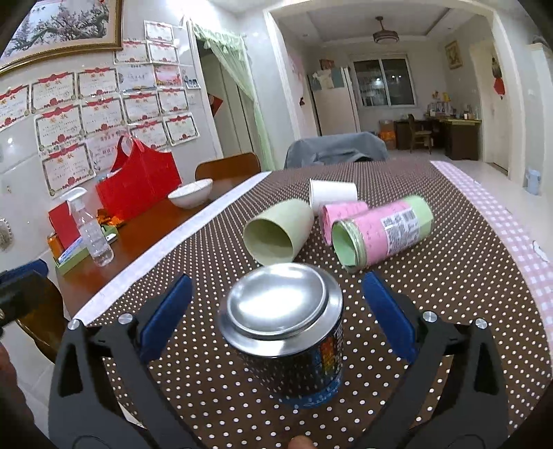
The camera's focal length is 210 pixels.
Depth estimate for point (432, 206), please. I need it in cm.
33 cm
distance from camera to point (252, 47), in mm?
1978 mm
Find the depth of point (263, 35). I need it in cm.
188 cm
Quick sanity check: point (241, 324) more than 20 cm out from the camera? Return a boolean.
False
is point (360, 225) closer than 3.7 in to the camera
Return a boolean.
False
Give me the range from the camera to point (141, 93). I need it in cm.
94 cm
